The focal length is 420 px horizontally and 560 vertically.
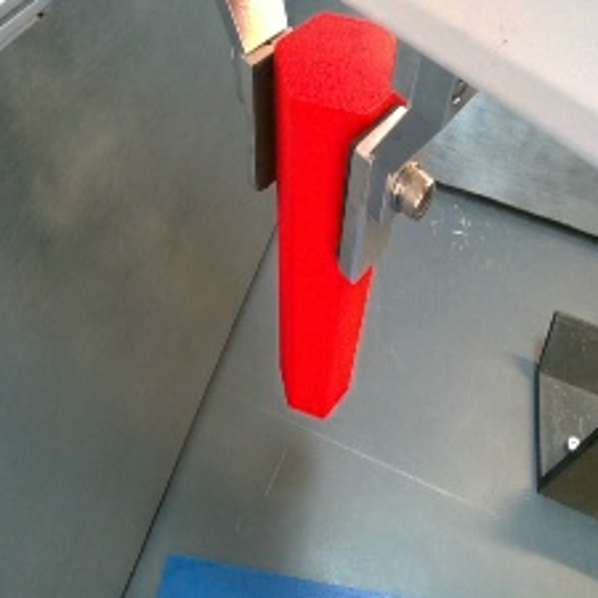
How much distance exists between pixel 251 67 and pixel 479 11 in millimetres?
76

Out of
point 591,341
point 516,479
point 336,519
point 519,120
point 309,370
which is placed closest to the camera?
point 309,370

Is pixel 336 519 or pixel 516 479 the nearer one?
pixel 336 519

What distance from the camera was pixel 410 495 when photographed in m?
0.30

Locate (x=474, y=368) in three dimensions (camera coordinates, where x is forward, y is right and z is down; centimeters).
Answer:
(35.4, 14.8, 4.4)

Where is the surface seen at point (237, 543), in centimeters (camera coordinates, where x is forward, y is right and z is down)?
(27.7, -4.1, 12.2)

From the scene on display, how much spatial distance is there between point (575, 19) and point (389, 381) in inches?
11.49

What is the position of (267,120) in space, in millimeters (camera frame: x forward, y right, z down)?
(139, -11, -45)

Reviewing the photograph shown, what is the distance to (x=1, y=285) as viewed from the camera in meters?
0.22

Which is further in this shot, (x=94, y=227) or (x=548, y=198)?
(x=548, y=198)

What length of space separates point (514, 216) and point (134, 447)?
403mm

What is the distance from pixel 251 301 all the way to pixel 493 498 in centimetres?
22.1

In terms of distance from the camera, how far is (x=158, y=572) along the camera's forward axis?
0.869 feet

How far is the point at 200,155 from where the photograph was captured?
342 millimetres

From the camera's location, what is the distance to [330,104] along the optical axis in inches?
4.80

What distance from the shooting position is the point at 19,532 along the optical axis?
0.21 m

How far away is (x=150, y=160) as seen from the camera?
0.998ft

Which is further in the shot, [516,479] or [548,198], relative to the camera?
[548,198]

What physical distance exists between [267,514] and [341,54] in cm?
23.3

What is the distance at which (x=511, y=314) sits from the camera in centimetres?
38.3

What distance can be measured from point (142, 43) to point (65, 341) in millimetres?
180

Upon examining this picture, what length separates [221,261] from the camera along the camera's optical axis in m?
0.35

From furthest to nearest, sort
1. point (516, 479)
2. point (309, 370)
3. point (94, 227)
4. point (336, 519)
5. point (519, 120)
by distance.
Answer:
point (519, 120), point (516, 479), point (336, 519), point (94, 227), point (309, 370)
